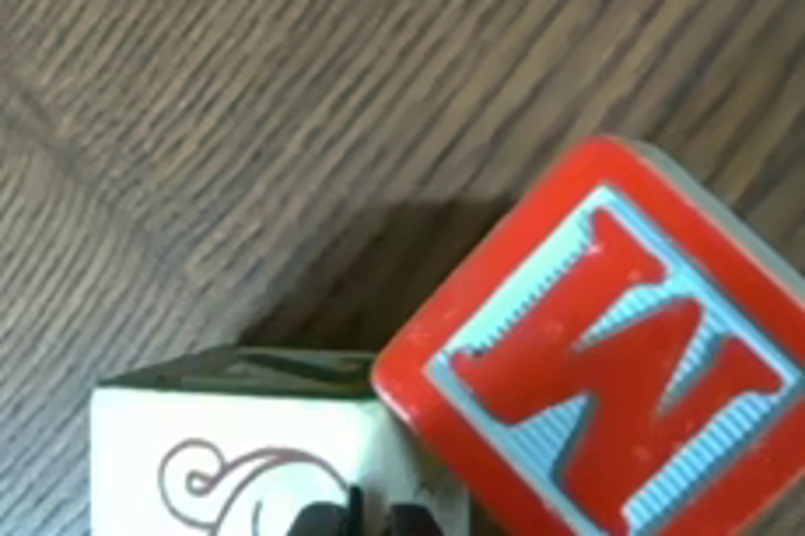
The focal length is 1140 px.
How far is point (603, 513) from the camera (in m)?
0.09
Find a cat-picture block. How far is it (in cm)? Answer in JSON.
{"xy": [243, 436], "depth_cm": 10.2}
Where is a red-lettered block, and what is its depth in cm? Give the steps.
Pixel: (624, 369)
Edges: (493, 235), (758, 510)
Span in the image = sqrt((758 - 493)**2 + (510 - 235)**2) = 382 px
Real span ~ 3.0 cm
Distance = focal length * real span / span in the image = 1140 * 3.0 / 382 = 9.0 cm
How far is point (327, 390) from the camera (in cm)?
10.4
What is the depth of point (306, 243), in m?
0.13
